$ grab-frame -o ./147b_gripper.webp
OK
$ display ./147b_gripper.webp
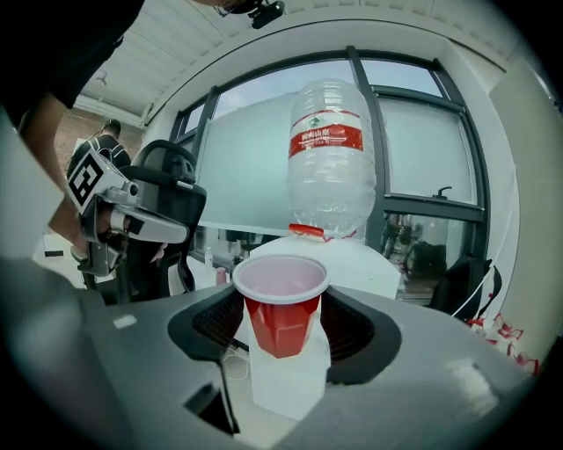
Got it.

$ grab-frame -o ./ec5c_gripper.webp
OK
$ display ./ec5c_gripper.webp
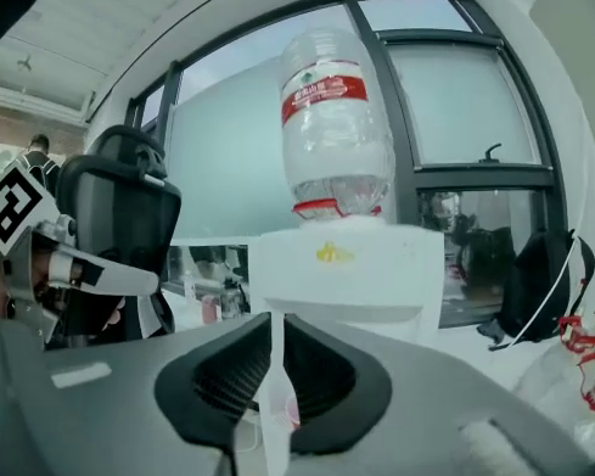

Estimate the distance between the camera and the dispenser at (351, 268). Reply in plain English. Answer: That's 237 millimetres.
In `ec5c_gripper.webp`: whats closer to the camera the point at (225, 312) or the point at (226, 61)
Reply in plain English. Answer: The point at (225, 312) is closer.
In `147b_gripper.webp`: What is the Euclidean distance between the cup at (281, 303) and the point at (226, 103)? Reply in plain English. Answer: Roughly 1886 millimetres.
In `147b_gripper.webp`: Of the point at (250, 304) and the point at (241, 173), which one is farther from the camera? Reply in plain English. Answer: It would be the point at (241, 173).
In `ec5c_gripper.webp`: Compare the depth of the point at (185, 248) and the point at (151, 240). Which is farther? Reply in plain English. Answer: The point at (185, 248) lies farther out.
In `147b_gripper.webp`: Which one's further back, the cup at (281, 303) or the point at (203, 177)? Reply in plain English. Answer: The point at (203, 177) lies farther out.
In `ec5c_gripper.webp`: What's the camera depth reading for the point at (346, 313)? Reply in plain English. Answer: 264 millimetres from the camera.
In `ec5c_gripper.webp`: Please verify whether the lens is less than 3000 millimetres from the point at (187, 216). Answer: Yes
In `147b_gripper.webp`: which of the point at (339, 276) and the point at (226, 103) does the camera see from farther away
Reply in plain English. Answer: The point at (226, 103) is farther.
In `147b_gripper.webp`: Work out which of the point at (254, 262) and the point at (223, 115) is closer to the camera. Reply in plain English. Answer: The point at (254, 262) is closest.
